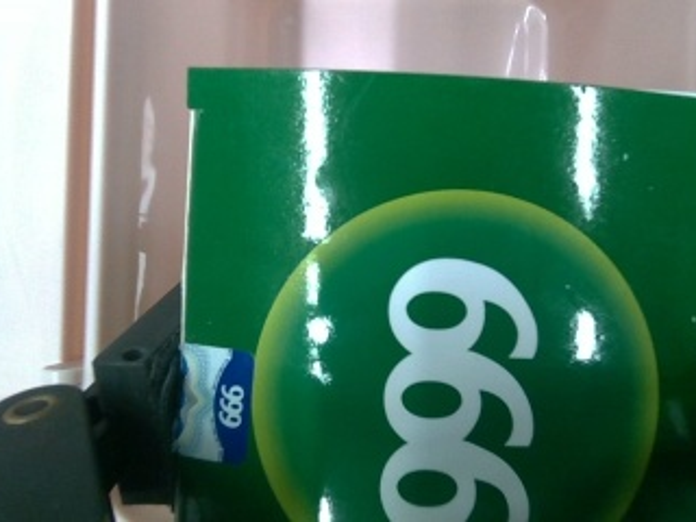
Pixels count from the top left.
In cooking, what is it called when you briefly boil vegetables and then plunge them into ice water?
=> Blanching
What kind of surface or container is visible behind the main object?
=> A pale pink plastic tray or bin
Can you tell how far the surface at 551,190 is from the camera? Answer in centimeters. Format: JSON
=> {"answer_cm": 6.7}
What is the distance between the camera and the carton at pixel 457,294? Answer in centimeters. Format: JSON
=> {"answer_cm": 6.9}
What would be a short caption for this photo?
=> Glossy package beside a black gripper
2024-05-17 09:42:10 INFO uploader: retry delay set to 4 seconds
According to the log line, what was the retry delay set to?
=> The retry delay was set to 4 seconds.
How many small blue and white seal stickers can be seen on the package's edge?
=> There is one seal sticker.
